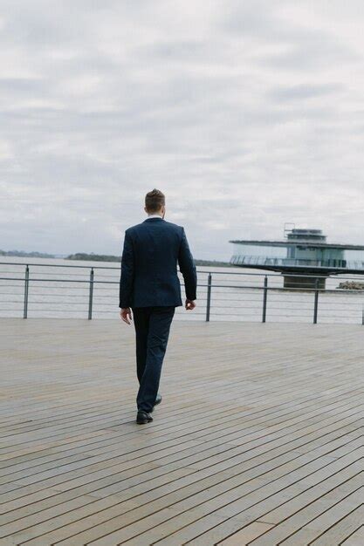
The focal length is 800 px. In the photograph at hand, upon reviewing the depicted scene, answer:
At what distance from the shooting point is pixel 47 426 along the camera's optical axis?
5.09 metres

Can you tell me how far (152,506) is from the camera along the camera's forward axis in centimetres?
348

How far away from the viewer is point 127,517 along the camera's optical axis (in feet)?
10.8

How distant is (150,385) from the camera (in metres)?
5.32

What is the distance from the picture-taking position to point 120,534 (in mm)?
3096

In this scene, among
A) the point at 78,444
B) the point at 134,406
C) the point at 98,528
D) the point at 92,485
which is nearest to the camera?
the point at 98,528

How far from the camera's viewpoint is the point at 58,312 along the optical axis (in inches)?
1158

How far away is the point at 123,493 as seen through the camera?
12.0 feet

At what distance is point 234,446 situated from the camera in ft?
15.5

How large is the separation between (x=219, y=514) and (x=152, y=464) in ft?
2.86

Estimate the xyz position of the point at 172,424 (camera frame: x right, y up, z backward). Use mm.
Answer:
(-64, -1003, -5305)

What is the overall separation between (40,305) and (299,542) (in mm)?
36262

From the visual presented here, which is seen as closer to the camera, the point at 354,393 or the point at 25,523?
the point at 25,523

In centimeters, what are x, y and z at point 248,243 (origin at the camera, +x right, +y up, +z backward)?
(611, 269, -7381)

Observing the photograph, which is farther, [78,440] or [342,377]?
[342,377]

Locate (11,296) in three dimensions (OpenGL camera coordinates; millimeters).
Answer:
(-9061, -1231, -42656)

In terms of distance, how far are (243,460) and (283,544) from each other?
136cm

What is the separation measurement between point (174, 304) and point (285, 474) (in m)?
1.63

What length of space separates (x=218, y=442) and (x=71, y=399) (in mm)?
1658

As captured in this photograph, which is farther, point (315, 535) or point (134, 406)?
point (134, 406)

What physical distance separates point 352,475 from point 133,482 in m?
1.15

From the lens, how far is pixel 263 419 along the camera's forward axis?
18.3ft

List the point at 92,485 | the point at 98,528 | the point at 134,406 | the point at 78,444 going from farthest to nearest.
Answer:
1. the point at 134,406
2. the point at 78,444
3. the point at 92,485
4. the point at 98,528
